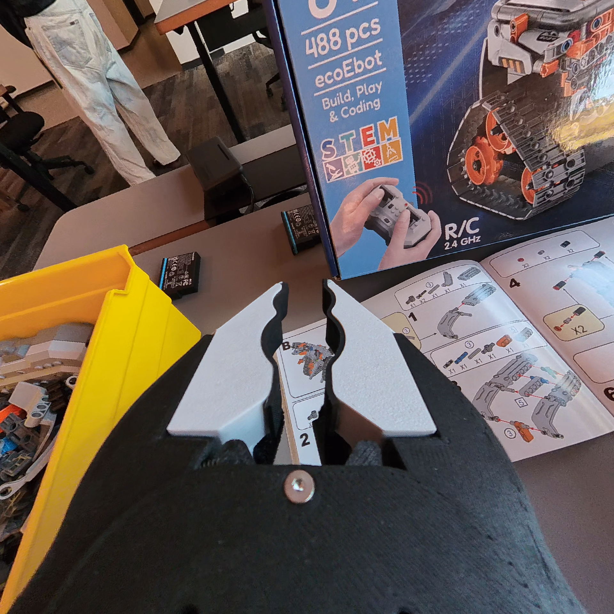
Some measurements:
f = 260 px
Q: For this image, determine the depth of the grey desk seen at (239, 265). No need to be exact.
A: 27 cm
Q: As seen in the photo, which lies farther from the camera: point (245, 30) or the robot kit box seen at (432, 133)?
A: Point (245, 30)
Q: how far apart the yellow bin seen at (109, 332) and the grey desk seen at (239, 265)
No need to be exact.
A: 15 cm
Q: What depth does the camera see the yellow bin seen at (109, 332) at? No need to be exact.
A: 14 cm
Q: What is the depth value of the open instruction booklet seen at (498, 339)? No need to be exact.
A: 16 cm
